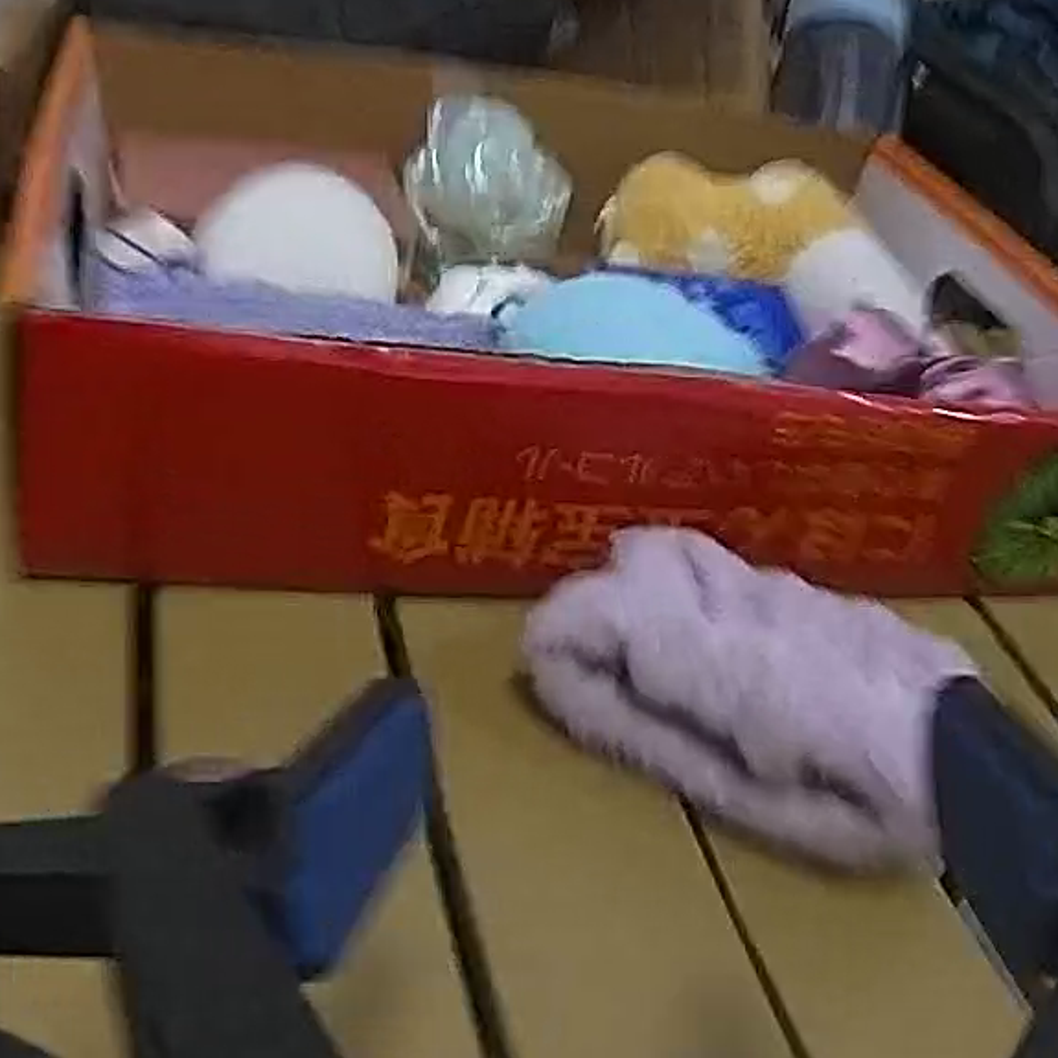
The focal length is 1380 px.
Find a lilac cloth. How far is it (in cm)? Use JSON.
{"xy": [773, 698], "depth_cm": 28.6}
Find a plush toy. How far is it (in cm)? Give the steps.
Position in the image: (672, 218)
Edges: (603, 209), (849, 227)
Size in pixels = √((849 − 603)² + (227 − 209)²) = 247 px
Physical size ≈ 9.2 cm
Depth = focal length × physical size ÷ size in pixels = 1380 × 9.2 ÷ 247 = 51.4 cm
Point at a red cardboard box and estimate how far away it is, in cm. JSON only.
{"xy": [201, 457], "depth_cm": 29.4}
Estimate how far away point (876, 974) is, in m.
0.265
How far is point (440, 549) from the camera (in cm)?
32.9
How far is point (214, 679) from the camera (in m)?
0.290
